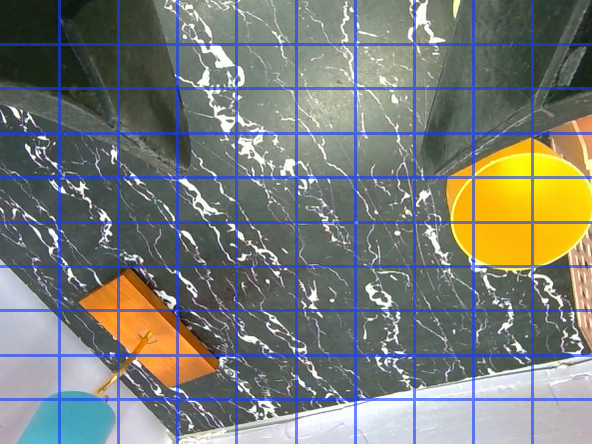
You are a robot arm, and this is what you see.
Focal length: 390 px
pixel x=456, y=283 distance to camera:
18.5in
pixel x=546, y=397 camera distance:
19.5in
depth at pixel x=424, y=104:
14.9in
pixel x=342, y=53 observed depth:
14.7in
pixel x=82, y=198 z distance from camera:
21.2in
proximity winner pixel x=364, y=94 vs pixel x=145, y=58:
pixel x=145, y=58
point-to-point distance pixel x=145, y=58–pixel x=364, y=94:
12.3in
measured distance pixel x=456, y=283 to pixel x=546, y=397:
7.9in
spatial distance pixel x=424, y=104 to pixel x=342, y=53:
3.7in
